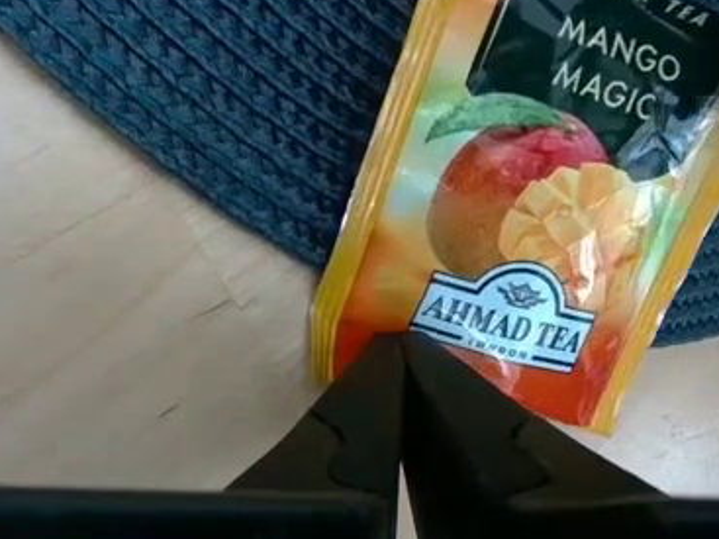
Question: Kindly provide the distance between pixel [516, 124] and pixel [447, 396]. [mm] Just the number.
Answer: 47

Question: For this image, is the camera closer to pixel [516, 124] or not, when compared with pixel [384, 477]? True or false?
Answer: false

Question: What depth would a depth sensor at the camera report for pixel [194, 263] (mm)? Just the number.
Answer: 90

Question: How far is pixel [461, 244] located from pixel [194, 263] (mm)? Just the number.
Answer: 43

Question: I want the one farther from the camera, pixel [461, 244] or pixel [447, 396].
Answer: pixel [461, 244]

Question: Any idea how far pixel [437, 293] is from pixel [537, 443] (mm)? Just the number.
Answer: 40

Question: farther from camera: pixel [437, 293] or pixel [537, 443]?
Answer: pixel [437, 293]

